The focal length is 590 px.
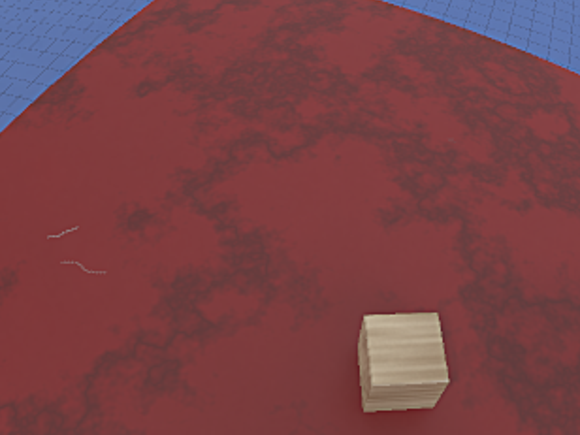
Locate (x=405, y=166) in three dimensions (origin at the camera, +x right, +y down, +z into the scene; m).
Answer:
(0.039, -0.018, 0.197)

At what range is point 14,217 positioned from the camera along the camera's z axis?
0.187m

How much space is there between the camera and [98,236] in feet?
0.594

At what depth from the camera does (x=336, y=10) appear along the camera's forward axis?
0.257 meters

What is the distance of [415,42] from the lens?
0.242 m

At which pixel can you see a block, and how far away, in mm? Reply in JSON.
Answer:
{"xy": [402, 362], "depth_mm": 134}

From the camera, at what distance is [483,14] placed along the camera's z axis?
10.33 inches

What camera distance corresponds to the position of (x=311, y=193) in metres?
0.190

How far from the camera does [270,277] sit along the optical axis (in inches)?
6.73

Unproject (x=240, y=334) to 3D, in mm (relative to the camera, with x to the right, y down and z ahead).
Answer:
(-14, 32, 160)

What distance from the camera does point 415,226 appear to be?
0.182 meters
